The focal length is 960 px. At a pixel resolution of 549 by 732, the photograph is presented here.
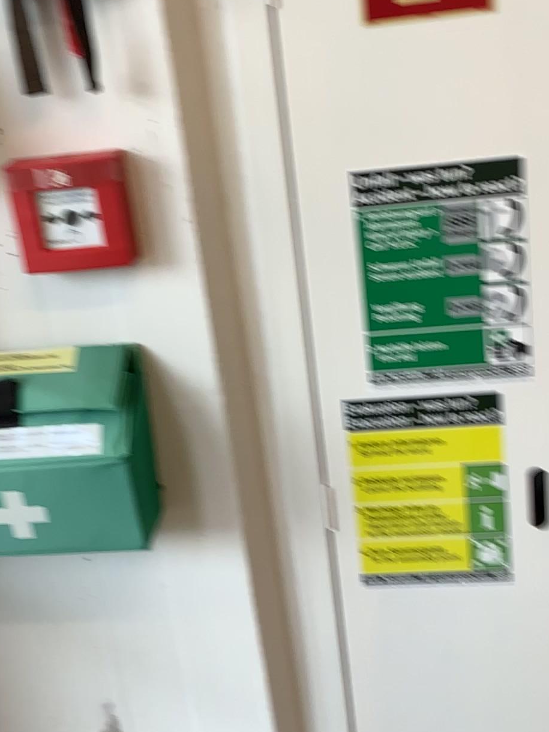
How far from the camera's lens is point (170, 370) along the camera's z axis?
3.98ft

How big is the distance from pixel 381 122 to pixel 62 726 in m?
0.99

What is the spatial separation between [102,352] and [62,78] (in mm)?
335

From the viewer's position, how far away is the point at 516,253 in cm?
115

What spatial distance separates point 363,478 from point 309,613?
0.24 metres

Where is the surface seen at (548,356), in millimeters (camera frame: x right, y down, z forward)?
(342, -12, 1204)

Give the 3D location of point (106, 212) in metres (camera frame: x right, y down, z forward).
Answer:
(-0.20, -0.18, 1.11)

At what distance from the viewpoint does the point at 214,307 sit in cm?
119

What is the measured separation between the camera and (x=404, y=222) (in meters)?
1.15

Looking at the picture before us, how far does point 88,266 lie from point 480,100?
504 mm

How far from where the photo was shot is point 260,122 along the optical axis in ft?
3.65

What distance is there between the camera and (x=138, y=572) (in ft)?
4.41

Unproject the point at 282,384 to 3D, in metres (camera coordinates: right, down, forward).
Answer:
(0.01, 0.02, 1.25)

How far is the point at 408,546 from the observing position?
4.37 ft

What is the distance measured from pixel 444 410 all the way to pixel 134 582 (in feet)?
1.60

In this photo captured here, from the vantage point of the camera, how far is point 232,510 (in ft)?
4.23

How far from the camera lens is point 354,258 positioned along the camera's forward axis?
3.85 feet
